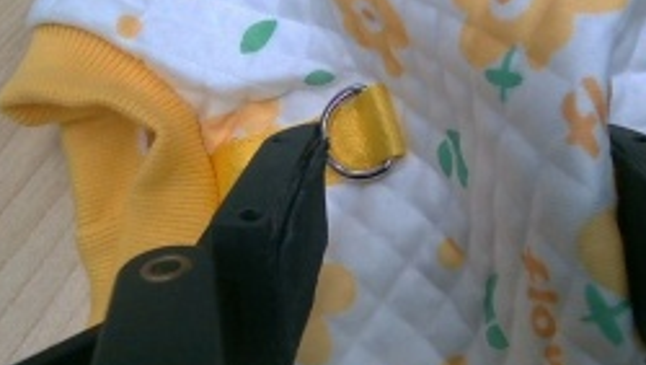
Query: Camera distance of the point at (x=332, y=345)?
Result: 13.8 centimetres or so.
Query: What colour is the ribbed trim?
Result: The ribbed trim is yellow-orange.
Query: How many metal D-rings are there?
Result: Just one.
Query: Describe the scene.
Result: A quilted white fabric item printed with orange flowers and green leaves lies on a light wooden surface. It has a ribbed yellow-orange edge and a metal ring held by a yellow strap. Black gripper fingers reach in from the edges, with the left one close to the ring.
